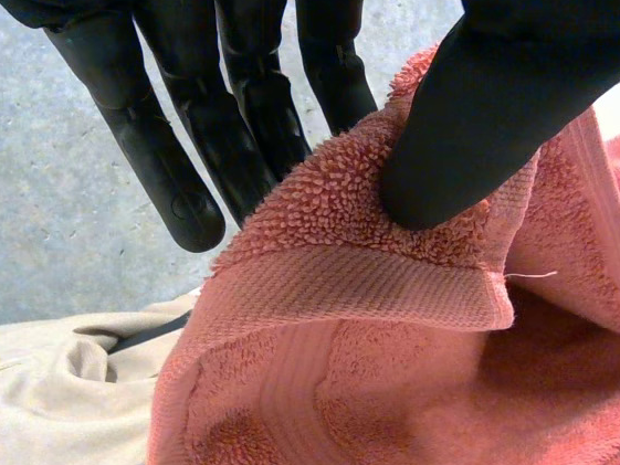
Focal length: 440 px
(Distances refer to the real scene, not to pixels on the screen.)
Straight-line distance, pixel column 82, row 397 to pixel column 37, row 426: 2.4 cm.
Straight-line distance, pixel column 98, row 436 to pixel column 54, row 115: 47.5 cm.
Straight-line distance, pixel column 29, row 424 to pixel column 17, row 453: 1.3 cm.
Pixel column 98, row 436 is at a depth of 21.4 cm.
The depth of pixel column 82, row 397 is 23.5 cm.
Pixel column 17, row 453 lies at roughly 20.8 cm from the camera.
